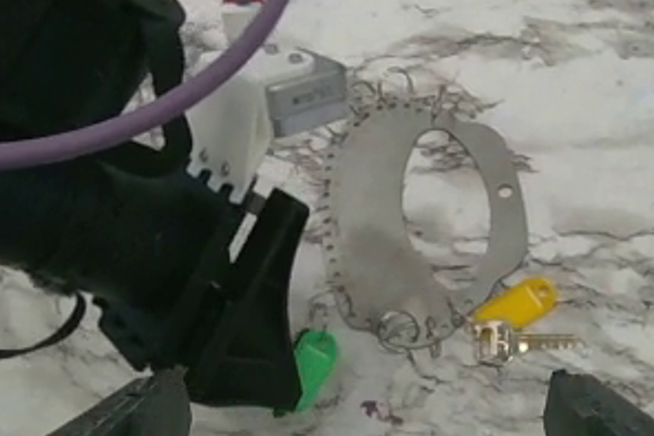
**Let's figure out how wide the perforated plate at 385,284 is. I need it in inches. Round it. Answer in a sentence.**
The perforated plate at 385,284 has a width of 4 in.

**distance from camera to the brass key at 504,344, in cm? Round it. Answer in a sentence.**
The brass key at 504,344 lies at roughly 46 cm from the camera.

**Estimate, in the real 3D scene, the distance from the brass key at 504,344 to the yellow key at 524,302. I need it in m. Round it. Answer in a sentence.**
Measured in 3D, the distance from the brass key at 504,344 to the yellow key at 524,302 is 0.03 m.

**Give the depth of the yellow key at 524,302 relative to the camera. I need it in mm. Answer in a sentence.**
The distance from the camera to the yellow key at 524,302 is 470 mm.

